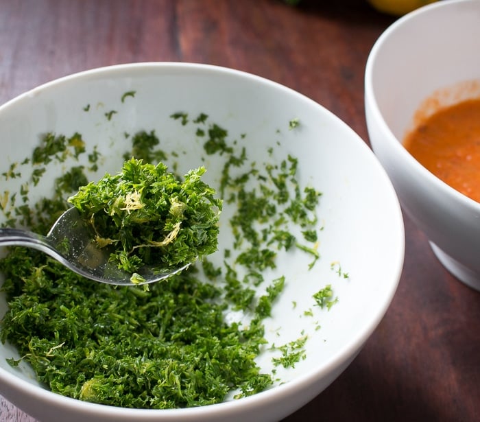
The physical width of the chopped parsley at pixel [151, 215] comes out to 2.0 inches.
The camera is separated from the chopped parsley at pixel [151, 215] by 12.8 inches.
